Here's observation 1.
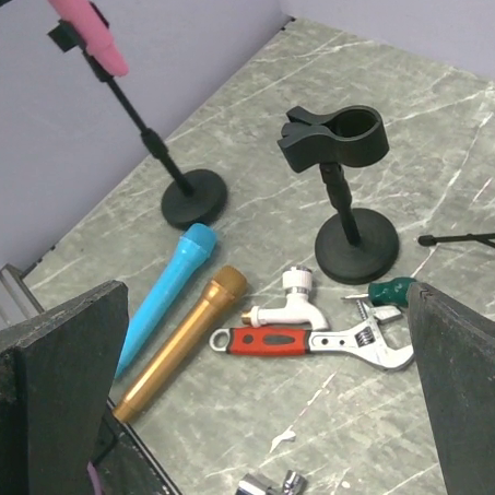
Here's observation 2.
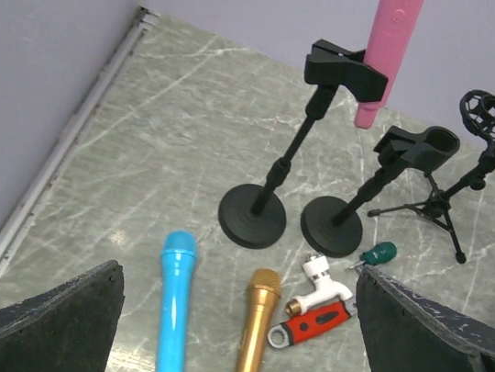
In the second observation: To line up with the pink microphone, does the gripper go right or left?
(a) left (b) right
b

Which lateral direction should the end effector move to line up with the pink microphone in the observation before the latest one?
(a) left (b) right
a

